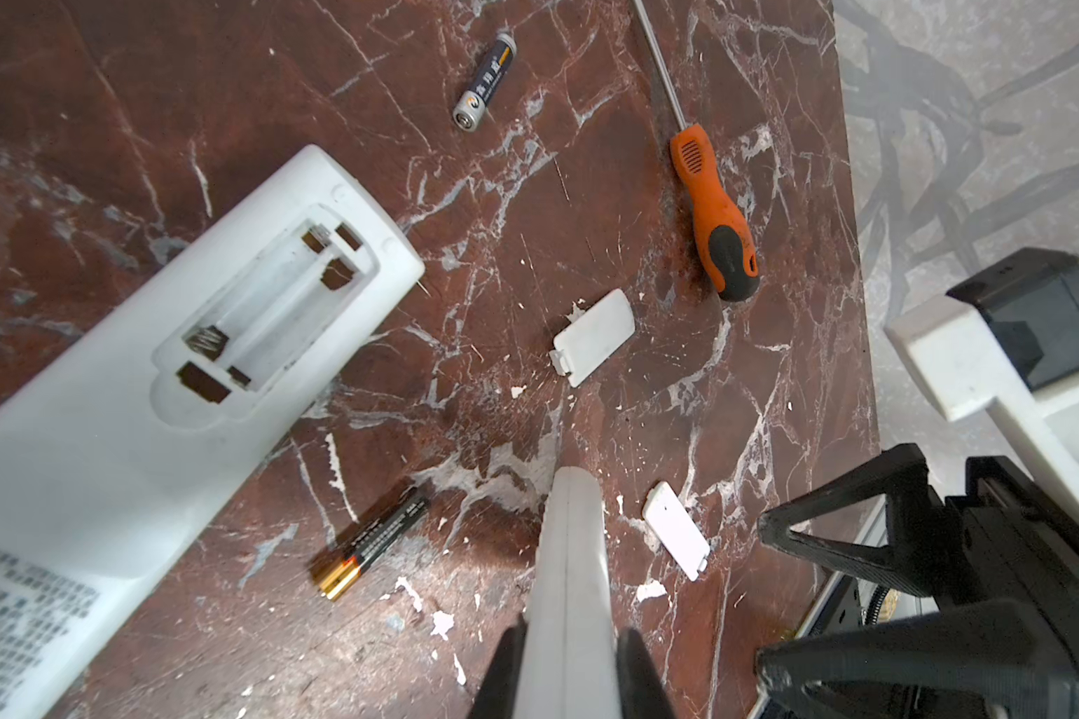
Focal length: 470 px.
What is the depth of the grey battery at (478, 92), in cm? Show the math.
True span ≈ 4.5 cm
Opposite edges: (460, 127), (509, 35)
Span in the image = √((509 − 460)² + (127 − 35)²) = 104 px
Depth = focal length × true span ÷ span in the image = 470 × 4.5 ÷ 104 = 20.3 cm
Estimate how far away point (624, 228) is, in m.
0.26
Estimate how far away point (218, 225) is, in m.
0.13
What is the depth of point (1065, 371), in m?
0.13
